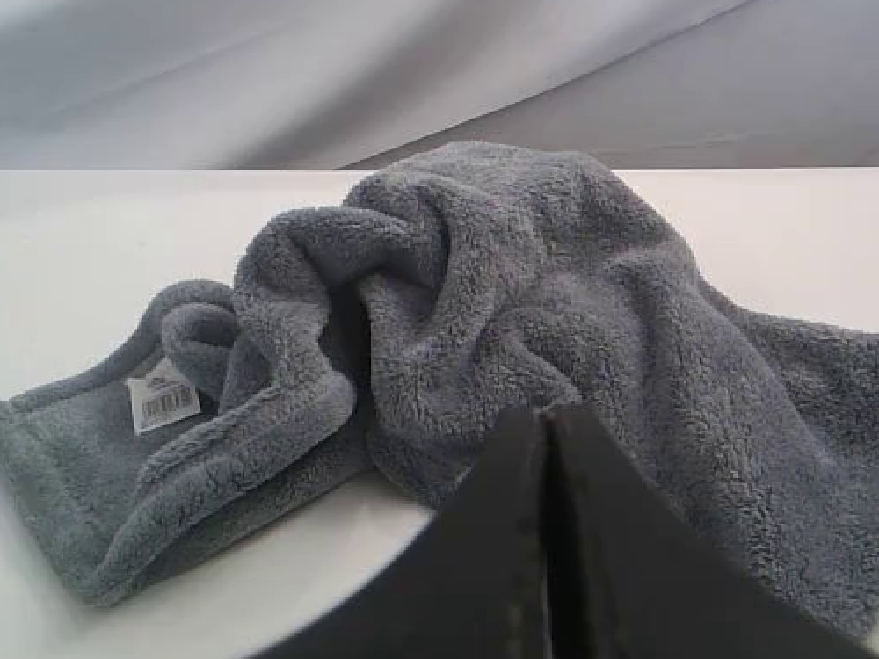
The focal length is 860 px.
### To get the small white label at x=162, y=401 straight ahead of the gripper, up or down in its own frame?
down

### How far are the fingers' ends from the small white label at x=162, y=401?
approx 358 millimetres

